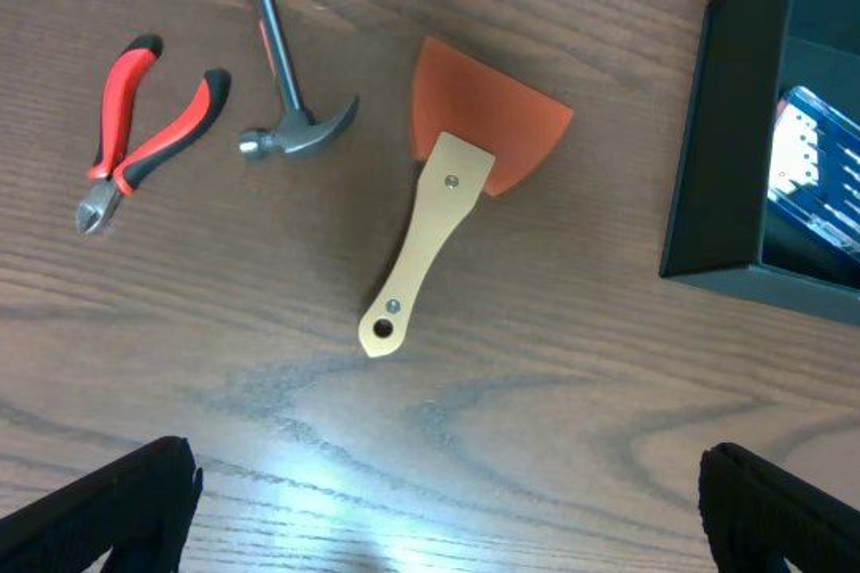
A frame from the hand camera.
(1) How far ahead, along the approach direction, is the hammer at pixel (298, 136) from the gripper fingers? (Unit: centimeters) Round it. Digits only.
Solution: 21
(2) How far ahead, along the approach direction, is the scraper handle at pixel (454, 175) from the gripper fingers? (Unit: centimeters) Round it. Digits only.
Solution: 21
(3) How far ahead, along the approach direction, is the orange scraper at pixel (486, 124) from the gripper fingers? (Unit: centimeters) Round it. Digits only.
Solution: 24
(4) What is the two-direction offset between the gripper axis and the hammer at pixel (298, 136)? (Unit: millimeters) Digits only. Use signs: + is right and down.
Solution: -81, -23
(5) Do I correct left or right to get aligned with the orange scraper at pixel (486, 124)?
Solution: right
